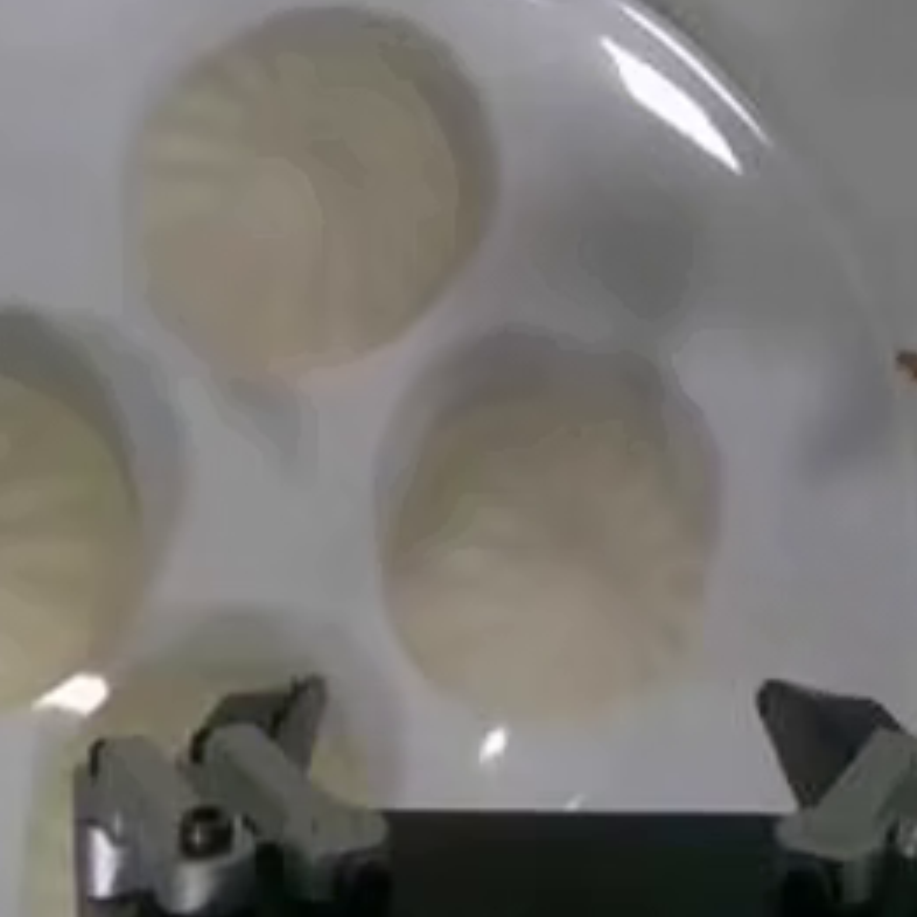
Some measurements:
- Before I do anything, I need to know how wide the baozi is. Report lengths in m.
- about 0.082 meters
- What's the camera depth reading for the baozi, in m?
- about 0.293 meters
